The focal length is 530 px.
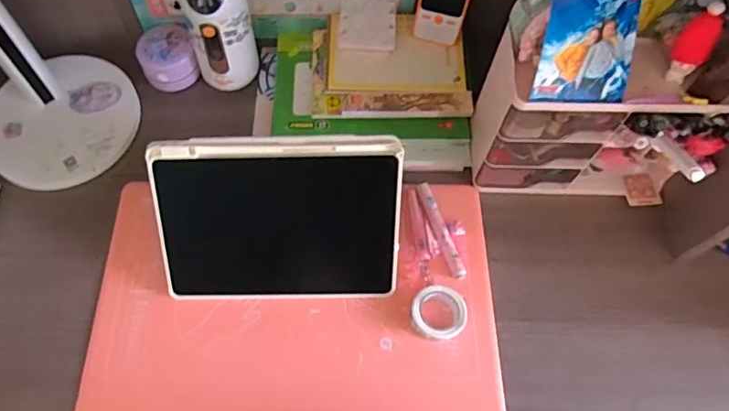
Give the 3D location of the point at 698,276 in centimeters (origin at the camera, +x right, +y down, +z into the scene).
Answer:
(39.1, 8.4, 67.0)

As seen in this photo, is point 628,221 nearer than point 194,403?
No

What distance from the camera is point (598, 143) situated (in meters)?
0.596

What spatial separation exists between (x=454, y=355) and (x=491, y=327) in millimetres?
54

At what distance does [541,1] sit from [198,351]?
0.511 meters

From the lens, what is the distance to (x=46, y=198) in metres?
0.634

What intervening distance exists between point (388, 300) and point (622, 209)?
316 mm

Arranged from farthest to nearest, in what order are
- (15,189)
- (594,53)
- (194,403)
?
1. (15,189)
2. (194,403)
3. (594,53)

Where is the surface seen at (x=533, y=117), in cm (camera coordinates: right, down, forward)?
(17.4, -9.2, 57.4)

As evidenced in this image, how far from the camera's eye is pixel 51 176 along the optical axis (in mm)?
643

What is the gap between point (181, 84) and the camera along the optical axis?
0.718 metres

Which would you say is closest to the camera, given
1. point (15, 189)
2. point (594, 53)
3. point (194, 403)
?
point (594, 53)

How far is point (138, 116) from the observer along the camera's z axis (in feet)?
2.308

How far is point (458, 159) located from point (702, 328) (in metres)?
0.335

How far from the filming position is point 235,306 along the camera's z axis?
0.608 metres

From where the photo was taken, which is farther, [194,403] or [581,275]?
[581,275]

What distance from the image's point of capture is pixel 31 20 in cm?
70.6

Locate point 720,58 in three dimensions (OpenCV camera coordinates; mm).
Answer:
(331, -138, 534)

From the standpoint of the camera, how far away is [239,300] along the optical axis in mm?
610

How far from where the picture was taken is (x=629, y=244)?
2.241ft

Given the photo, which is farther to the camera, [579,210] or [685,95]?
[579,210]

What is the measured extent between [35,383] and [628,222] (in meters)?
0.751

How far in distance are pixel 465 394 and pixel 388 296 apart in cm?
13.3
